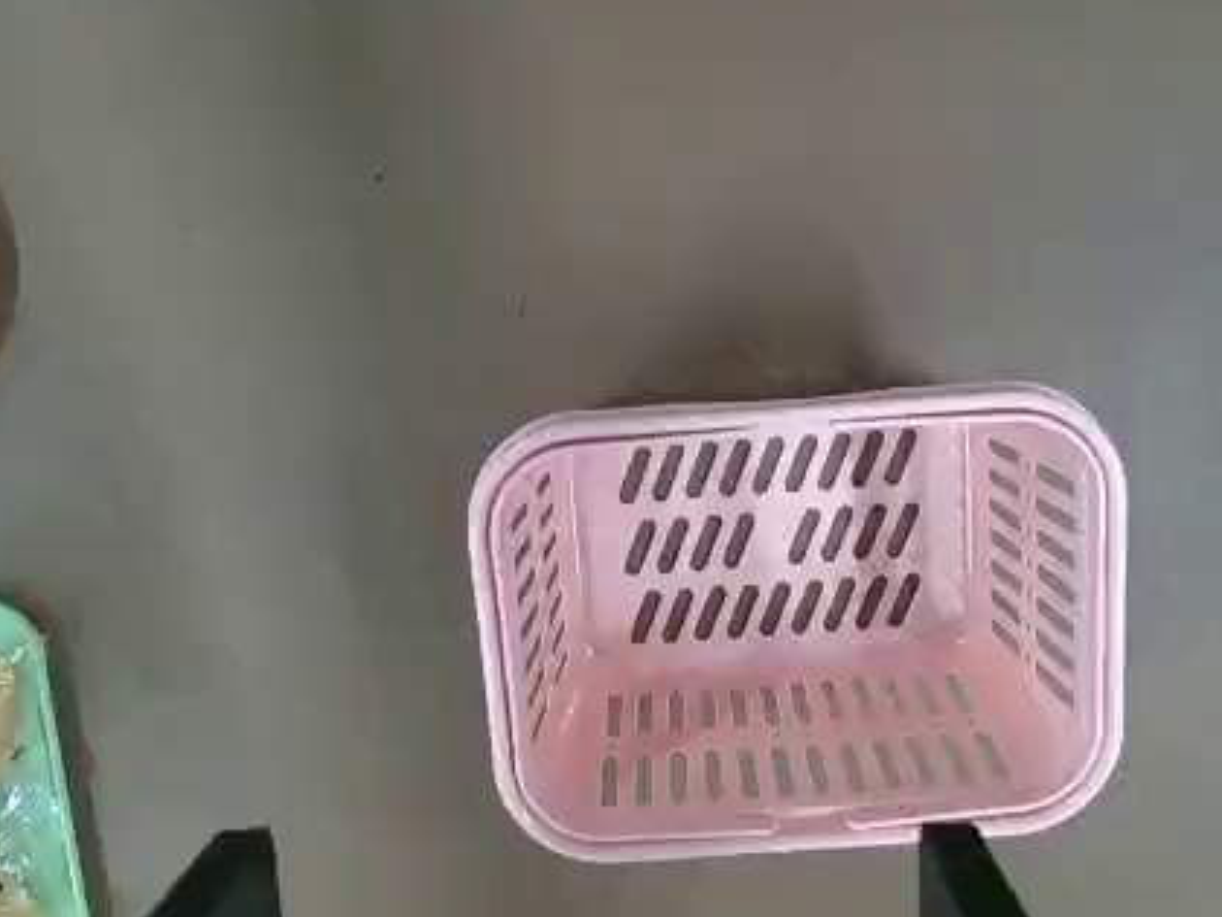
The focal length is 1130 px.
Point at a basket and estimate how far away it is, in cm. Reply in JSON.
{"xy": [813, 624], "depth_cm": 62.7}
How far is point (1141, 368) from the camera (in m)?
0.599
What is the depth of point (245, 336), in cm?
60.0
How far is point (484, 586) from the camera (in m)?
0.469
